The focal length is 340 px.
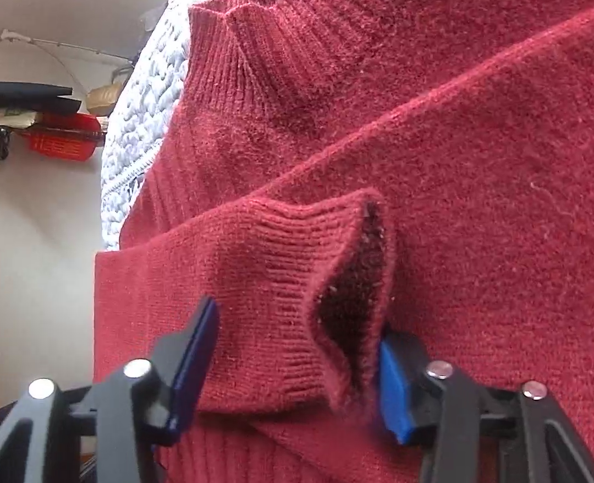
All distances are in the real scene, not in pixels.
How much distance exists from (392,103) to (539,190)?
2.13 inches

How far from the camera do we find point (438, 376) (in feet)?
0.237

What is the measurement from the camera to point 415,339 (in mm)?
91

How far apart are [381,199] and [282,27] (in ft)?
0.283

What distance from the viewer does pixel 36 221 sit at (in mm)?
1706

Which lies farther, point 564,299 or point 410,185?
point 410,185

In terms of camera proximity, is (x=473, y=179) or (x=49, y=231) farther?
(x=49, y=231)

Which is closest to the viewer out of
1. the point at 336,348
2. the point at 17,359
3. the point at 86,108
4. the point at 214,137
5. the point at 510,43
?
the point at 510,43

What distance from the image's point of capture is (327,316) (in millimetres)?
102

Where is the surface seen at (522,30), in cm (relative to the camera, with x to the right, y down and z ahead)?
(6.2, -5.6, 6.2)

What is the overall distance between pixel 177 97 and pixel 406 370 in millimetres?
249

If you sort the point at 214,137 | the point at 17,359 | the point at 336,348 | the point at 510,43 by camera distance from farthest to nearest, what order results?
the point at 17,359 → the point at 214,137 → the point at 336,348 → the point at 510,43

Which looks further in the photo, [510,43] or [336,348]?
[336,348]

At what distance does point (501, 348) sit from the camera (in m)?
0.079

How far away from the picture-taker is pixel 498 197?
0.079 meters

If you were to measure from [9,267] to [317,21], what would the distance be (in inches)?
91.71

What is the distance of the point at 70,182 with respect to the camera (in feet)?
6.193

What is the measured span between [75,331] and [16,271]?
1.898 feet

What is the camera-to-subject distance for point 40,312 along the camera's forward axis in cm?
171.0

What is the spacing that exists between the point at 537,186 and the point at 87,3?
2.458 m

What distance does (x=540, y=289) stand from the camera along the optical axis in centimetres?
7.2

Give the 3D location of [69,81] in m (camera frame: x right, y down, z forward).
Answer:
(-1.633, -1.122, 1.813)

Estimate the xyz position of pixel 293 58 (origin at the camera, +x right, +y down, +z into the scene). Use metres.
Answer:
(-0.001, -0.073, 0.121)
